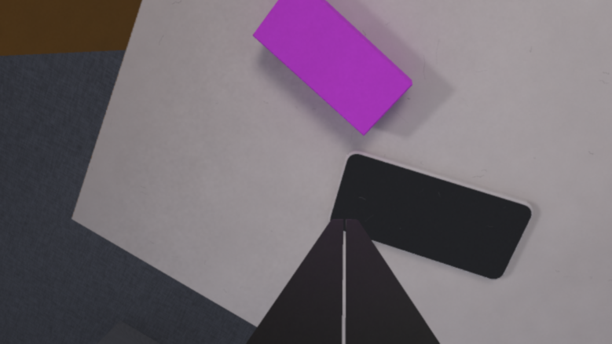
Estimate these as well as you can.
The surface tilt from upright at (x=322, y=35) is 90 deg.
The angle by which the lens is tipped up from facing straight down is 24 deg.
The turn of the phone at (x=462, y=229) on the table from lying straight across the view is 14 deg.
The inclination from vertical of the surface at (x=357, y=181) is 90 deg.
